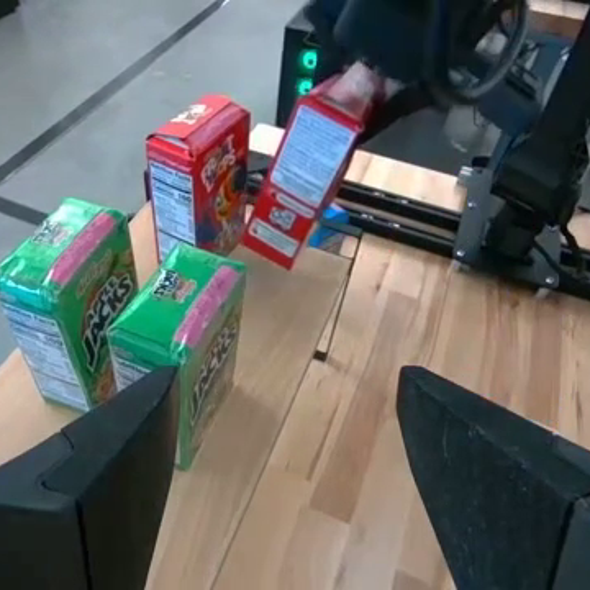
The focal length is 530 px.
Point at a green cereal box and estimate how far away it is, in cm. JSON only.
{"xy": [64, 279], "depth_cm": 26.7}
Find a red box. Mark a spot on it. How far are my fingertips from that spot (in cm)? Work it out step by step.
Where the fingertips would meet: pixel (296, 392), depth ≈ 11.0 cm
Red box: pixel (315, 153), depth ≈ 32.5 cm
Forward = object depth − fingertip depth = 32.5 − 11.0 = 21.5 cm
Right of the fingertips ≈ 3.2 cm
Down from the fingertips ≈ -10.9 cm
Straight-line distance = √(forward² + right² + down²) = √(21.5² + 3.2² + (-10.9)²) = 24.3 cm
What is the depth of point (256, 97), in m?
2.67
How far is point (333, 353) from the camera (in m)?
0.58
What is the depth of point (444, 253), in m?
0.69
